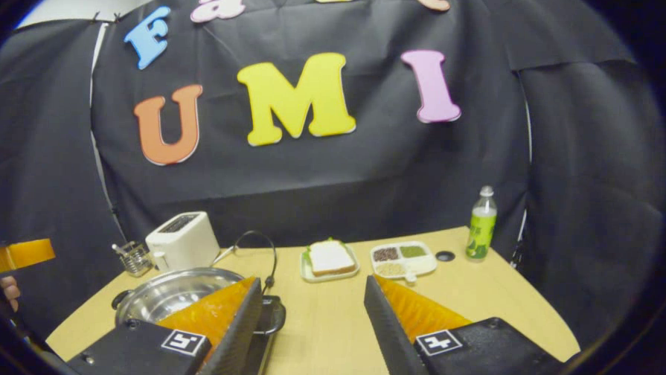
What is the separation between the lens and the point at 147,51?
2.021 feet

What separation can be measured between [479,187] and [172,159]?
118.6cm

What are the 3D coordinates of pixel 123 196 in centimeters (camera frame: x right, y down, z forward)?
(-90.1, 4.4, 74.6)

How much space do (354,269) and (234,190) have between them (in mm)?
500

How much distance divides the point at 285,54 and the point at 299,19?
18.8 centimetres

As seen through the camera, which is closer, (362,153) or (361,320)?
(361,320)

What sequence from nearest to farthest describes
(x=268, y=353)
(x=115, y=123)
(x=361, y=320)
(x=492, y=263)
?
(x=268, y=353) → (x=361, y=320) → (x=492, y=263) → (x=115, y=123)

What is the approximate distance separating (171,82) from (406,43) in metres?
0.90

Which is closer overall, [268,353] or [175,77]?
[268,353]

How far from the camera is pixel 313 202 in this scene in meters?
0.81

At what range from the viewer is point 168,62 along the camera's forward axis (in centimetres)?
64.9

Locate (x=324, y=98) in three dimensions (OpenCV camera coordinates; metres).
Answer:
(-0.025, -0.334, 0.744)

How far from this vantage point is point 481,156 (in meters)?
0.80

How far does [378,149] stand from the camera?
2.589 feet

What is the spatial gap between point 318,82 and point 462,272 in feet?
2.52

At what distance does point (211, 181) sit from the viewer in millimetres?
765

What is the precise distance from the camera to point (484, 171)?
0.81 metres

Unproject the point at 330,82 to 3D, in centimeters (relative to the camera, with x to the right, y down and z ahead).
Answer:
(-0.1, -39.6, 73.4)

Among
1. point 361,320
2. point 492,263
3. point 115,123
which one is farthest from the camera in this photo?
point 115,123

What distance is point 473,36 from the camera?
0.68m

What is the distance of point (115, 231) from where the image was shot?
0.68m

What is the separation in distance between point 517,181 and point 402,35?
0.81 metres
